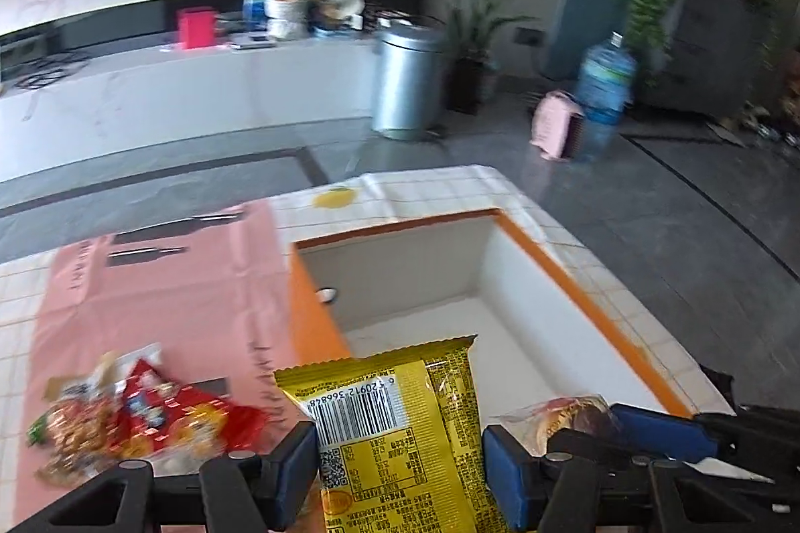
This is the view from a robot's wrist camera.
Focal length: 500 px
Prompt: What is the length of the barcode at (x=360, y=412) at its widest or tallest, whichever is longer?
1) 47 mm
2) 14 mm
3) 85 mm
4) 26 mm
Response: 4

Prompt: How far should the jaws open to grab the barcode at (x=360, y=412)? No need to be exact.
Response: 16 mm

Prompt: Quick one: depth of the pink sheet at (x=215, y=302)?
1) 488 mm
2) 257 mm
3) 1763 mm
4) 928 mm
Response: 1

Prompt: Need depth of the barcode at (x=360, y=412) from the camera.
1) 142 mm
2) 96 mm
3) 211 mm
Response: 1

